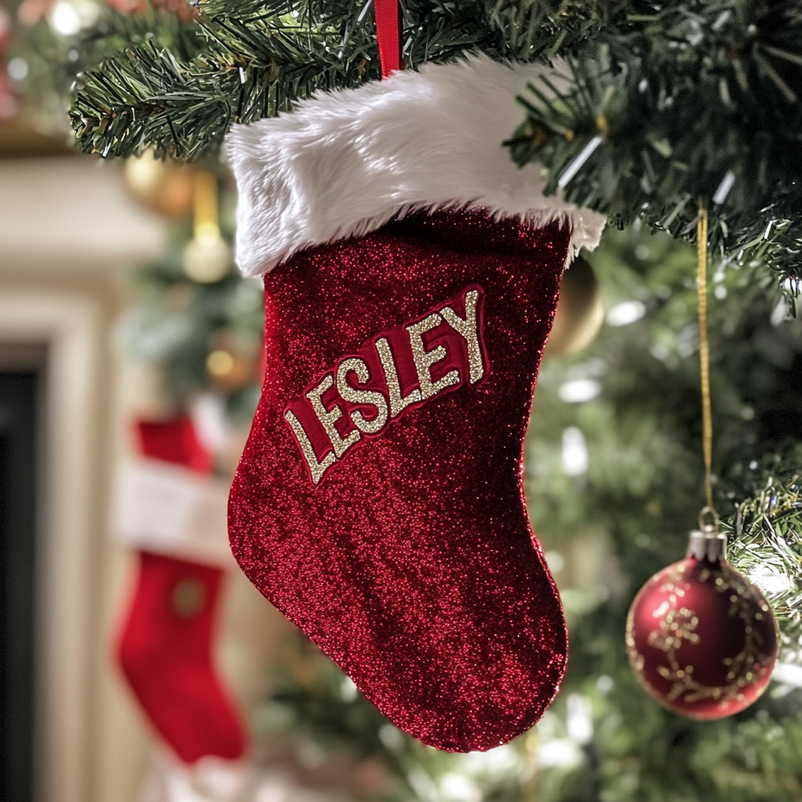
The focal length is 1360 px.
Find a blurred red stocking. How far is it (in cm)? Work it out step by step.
Location: (174, 599)
Endpoints: (157, 424), (191, 760)
Size in the image = √((191 − 157)² + (760 − 424)²) = 338 px
Real size ≈ 37.2 cm
Depth = focal length × real size / size in the image = 1360 × 37.2 / 338 = 149.7 cm
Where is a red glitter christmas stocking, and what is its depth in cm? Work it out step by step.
Location: (406, 395)
Endpoints: (388, 82), (426, 742)
Size in the image = √((426 − 388)² + (742 − 82)²) = 661 px
Real size ≈ 34.2 cm
Depth = focal length × real size / size in the image = 1360 × 34.2 / 661 = 70.4 cm
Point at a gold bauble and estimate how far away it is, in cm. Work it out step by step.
Location: (576, 310)
Endpoints: (567, 353), (587, 261)
Size in the image = √((587 − 567)² + (353 − 261)²) = 94 px
Real size ≈ 5.8 cm
Depth = focal length × real size / size in the image = 1360 × 5.8 / 94 = 83.9 cm
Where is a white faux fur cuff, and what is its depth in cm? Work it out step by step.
Location: (388, 160)
Endpoints: (237, 186), (520, 121)
Size in the image = √((520 − 237)² + (186 − 121)²) = 290 px
Real size ≈ 13.9 cm
Depth = focal length × real size / size in the image = 1360 × 13.9 / 290 = 65.2 cm
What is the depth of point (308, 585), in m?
0.759
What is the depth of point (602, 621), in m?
1.138
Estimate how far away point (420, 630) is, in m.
0.720
